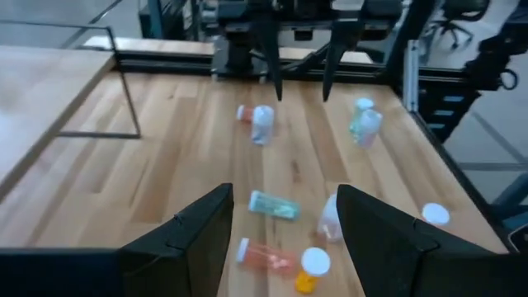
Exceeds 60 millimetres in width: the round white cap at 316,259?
No.
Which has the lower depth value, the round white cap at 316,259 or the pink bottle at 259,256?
The round white cap.
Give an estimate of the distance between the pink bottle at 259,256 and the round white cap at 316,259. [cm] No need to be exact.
9 centimetres.
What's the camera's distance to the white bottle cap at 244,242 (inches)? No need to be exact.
12 inches.
